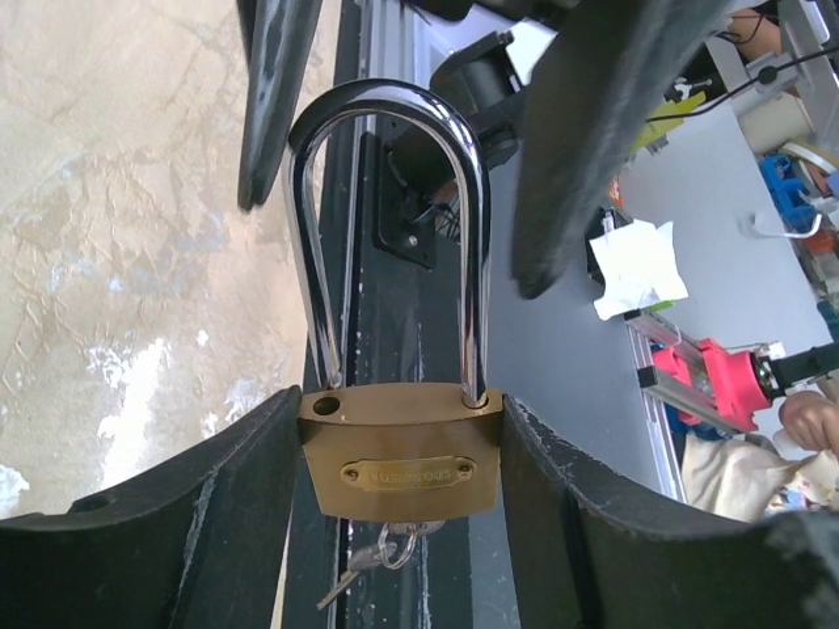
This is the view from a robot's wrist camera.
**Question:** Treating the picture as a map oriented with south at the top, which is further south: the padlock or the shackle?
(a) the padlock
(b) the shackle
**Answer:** (b)

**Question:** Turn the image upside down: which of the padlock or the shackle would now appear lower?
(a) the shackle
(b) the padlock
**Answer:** (a)

